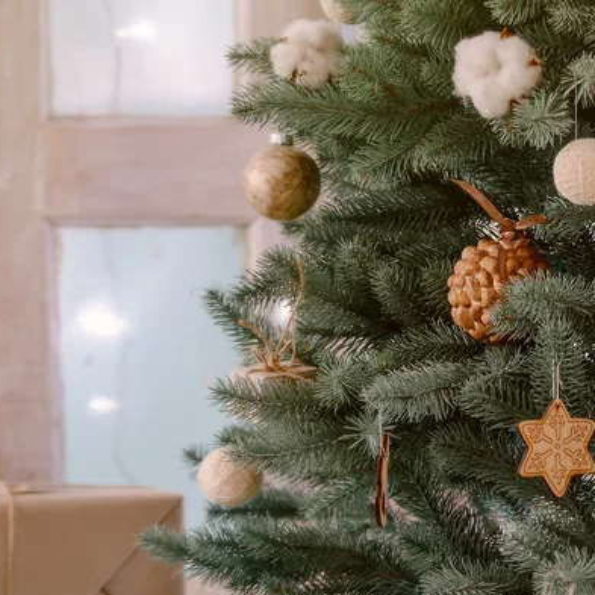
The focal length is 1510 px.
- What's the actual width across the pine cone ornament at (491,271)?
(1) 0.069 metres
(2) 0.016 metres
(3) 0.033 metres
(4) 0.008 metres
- 1
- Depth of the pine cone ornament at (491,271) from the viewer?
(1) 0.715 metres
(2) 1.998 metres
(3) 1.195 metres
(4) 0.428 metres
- 3
